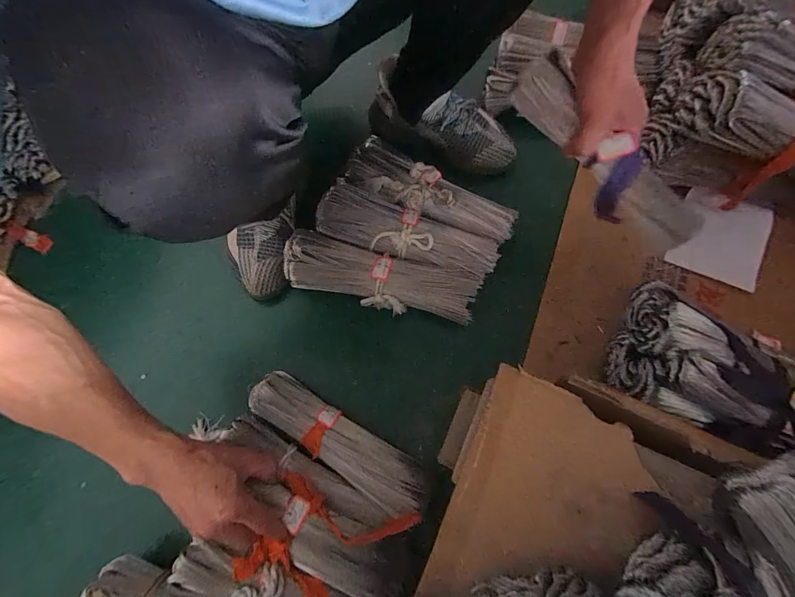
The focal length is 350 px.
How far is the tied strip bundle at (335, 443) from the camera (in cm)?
44.7
